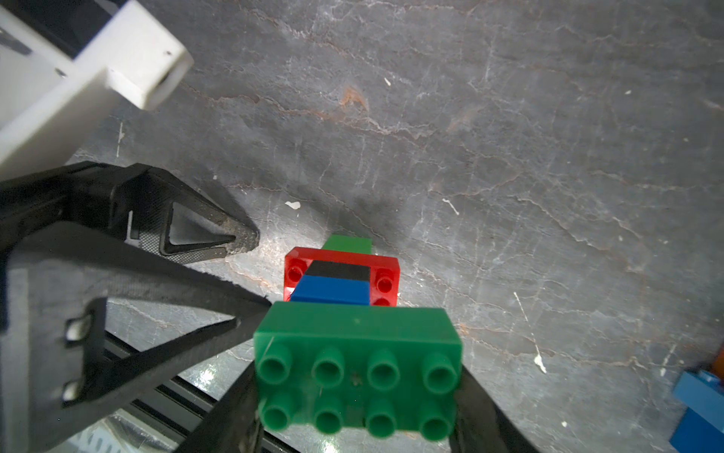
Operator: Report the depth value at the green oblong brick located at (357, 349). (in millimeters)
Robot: 76 mm
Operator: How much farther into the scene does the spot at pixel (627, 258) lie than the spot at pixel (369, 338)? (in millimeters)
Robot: 100 mm
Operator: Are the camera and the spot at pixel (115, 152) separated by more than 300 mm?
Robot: no
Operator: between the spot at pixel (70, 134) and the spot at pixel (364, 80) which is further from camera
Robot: the spot at pixel (364, 80)
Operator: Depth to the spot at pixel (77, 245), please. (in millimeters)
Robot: 74 mm
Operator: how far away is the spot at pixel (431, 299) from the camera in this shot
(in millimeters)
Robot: 196 mm
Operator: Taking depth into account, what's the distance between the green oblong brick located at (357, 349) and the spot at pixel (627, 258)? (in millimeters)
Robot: 215 mm
